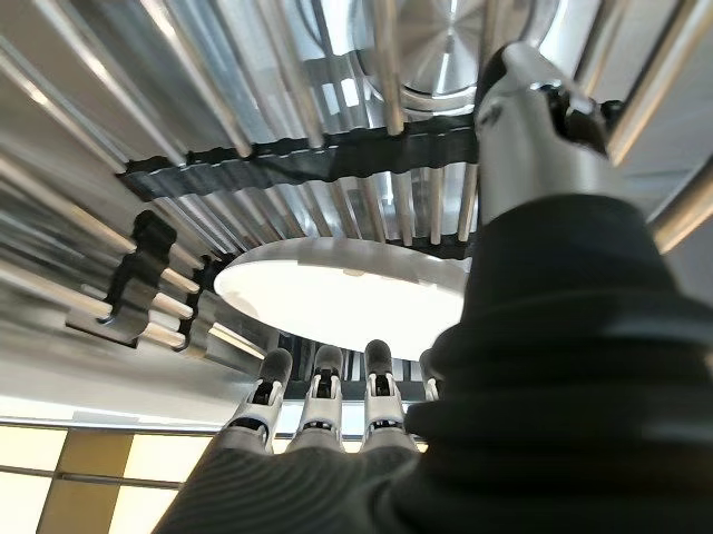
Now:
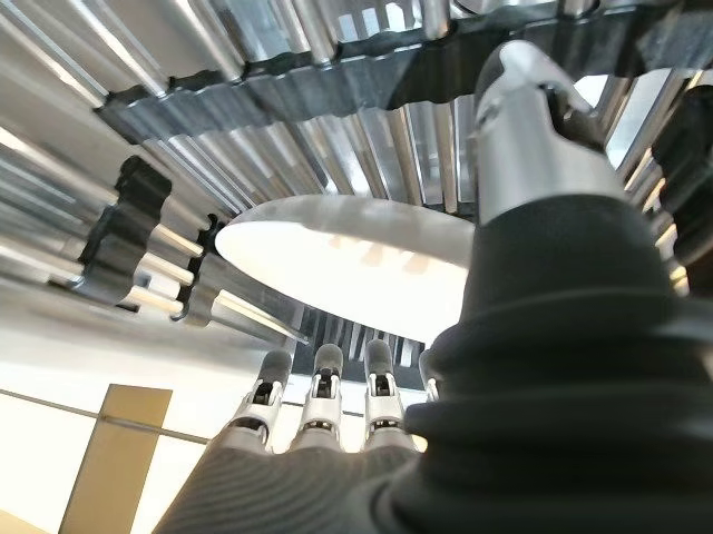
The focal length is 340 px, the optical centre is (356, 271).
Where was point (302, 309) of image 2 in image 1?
[277, 337]
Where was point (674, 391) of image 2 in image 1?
on the gripper
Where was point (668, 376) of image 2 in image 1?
on the gripper
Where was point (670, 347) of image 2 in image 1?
on the gripper
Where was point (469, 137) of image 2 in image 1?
[420, 194]
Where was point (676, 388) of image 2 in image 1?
on the gripper
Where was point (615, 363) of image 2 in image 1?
on the gripper
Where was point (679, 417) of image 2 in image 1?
on the gripper
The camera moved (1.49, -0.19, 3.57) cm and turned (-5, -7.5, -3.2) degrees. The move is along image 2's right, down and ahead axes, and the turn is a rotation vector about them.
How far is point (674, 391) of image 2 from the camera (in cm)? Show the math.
Same point in image 1: it moves with the camera, so can't triangulate
Estimated depth ≈ 4.1 cm
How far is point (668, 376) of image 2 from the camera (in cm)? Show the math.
Same point in image 1: it moves with the camera, so can't triangulate
Estimated depth ≈ 4.2 cm
